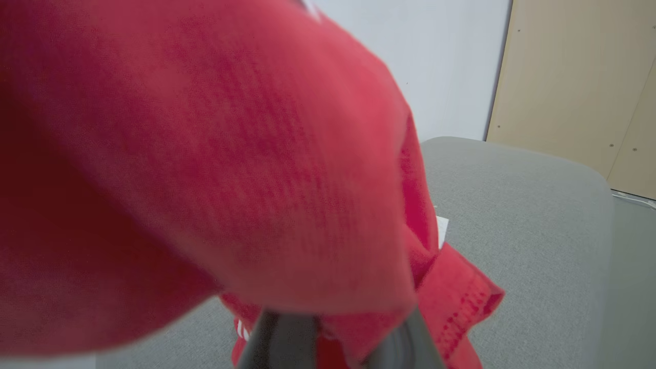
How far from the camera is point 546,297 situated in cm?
31.6

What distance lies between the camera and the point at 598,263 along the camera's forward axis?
35.9 cm

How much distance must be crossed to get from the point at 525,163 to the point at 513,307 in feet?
1.38

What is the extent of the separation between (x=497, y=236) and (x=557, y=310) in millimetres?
133

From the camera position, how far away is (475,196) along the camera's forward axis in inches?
20.17

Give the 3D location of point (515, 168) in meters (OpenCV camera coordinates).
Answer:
(0.447, -0.036, 0.591)

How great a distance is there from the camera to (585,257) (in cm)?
37.2

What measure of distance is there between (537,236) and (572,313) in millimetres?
140

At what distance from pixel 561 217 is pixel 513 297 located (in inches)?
9.67

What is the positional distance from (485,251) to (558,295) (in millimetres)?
100

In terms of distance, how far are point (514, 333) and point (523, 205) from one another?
29.3 centimetres

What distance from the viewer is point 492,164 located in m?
0.60

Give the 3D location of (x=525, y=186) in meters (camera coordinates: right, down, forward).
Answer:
(0.428, 0.007, 0.536)

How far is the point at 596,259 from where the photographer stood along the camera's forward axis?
367 millimetres

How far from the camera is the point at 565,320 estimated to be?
29.1 centimetres

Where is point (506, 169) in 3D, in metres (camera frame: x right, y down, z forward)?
(0.422, -0.034, 0.590)

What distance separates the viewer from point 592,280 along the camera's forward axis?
1.104 feet

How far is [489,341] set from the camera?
273mm
